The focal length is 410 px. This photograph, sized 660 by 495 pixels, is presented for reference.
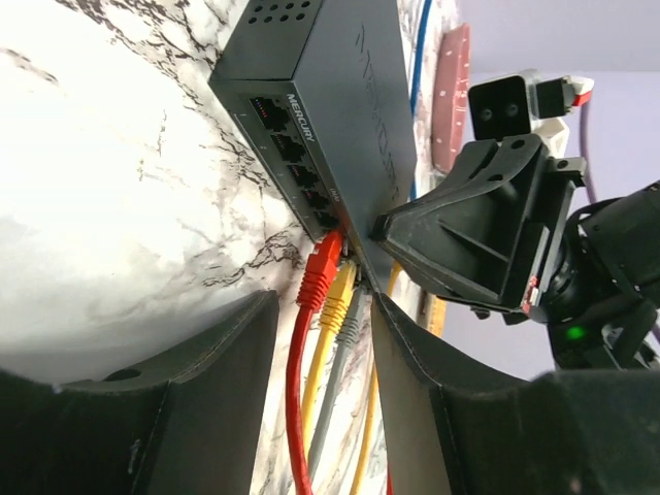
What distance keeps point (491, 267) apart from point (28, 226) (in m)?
0.20

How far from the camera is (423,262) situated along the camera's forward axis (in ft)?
0.63

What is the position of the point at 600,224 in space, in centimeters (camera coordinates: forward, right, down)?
(26.4, 17.7, -1.9)

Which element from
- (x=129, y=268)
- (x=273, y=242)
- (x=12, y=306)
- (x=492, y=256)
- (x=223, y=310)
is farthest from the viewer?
(x=492, y=256)

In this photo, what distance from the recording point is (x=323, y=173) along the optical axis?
13.1cm

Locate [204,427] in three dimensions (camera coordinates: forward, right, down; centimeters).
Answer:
(7.6, -2.4, 3.3)

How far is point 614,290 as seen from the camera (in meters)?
0.28

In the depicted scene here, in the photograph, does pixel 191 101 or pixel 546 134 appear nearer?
pixel 191 101

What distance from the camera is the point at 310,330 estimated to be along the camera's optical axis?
198 millimetres

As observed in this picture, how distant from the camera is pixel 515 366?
0.72 meters

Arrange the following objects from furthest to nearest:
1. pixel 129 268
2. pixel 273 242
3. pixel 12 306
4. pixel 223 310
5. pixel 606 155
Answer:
pixel 606 155, pixel 273 242, pixel 223 310, pixel 129 268, pixel 12 306

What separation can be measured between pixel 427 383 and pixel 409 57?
31.2 cm

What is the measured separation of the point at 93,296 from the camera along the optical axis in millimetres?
83

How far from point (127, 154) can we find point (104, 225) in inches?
0.63

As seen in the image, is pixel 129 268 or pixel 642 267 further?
pixel 642 267

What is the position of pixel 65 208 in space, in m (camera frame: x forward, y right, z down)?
(0.075, -0.050, -0.008)

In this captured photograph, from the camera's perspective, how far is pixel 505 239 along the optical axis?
219 millimetres

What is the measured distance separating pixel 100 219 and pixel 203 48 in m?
0.05

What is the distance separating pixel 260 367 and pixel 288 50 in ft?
0.30

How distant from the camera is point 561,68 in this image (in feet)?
2.38

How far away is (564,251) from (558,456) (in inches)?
10.12

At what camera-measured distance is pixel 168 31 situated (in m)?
0.09

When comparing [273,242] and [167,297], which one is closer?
[167,297]
